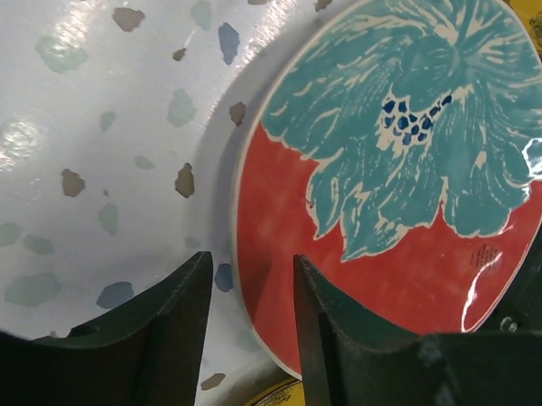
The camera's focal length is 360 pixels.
Comparing the spot at (220, 111) with the spot at (491, 105), the object at greater depth is the spot at (491, 105).
Comparing the spot at (204, 327) with the spot at (386, 341), the object at greater depth is the spot at (204, 327).
Comparing the spot at (536, 225) with the spot at (330, 261), the object at greater depth is the spot at (536, 225).
Relative to the camera, the spot at (330, 350) sits at a depth of 7 cm.
Straight-line distance, the spot at (330, 261) to the spot at (204, 327): 8 cm.
As the crow flies, the spot at (330, 350) to the spot at (220, 111) is 12 cm.
